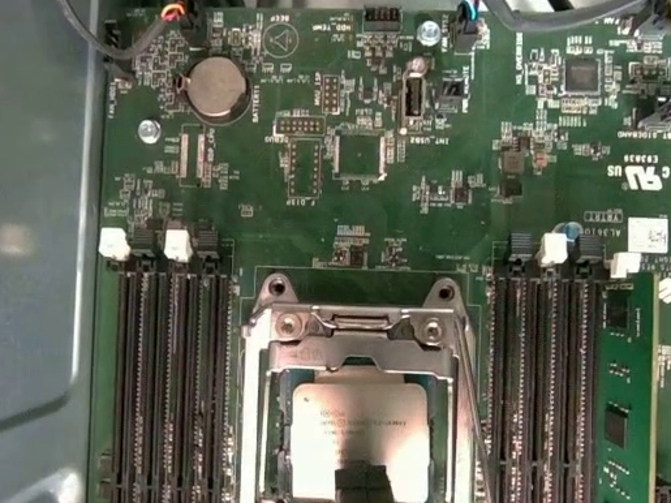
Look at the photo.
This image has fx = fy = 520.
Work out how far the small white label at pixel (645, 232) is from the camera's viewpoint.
6.7 in
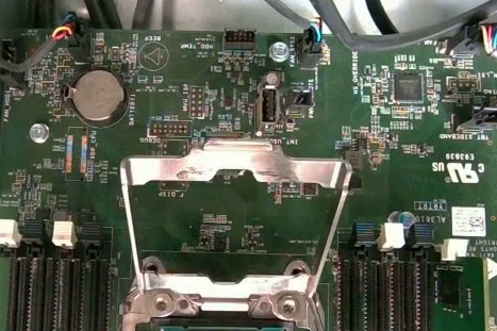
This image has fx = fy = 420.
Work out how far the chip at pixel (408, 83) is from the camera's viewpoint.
6.6 in
